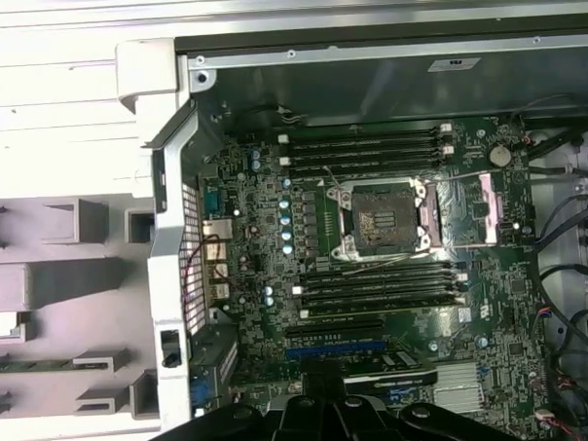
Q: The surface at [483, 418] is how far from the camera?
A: 35.0 centimeters
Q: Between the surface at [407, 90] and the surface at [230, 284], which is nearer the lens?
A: the surface at [407, 90]
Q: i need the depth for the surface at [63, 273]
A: 27.1 centimeters
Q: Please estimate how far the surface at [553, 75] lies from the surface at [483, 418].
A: 29.8 centimeters
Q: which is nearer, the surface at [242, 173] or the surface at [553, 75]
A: the surface at [553, 75]
